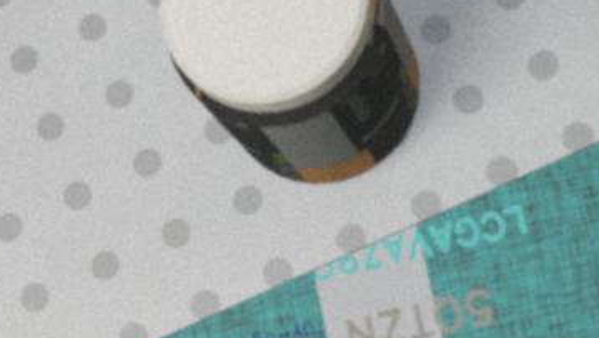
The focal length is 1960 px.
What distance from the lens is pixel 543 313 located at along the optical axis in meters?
0.681

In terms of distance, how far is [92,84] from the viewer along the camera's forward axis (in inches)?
28.60

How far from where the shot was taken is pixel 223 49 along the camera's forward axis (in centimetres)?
59.8

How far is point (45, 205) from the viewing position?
72.0 centimetres

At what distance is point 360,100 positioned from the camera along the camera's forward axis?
0.622m
